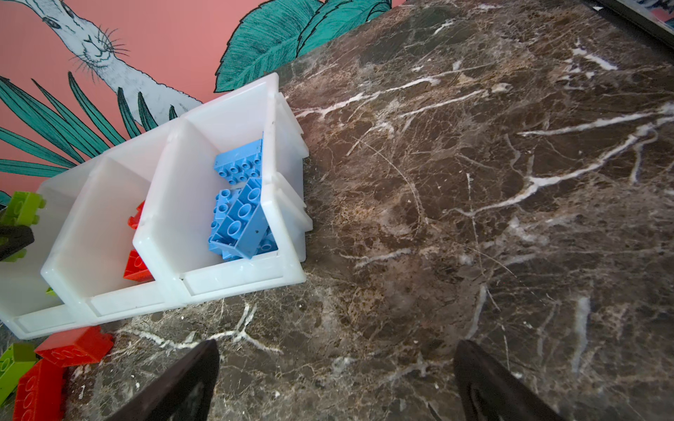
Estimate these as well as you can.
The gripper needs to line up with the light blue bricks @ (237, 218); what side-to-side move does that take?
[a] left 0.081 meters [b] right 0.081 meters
a
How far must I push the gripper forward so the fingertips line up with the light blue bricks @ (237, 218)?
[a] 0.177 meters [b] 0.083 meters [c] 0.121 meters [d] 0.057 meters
c
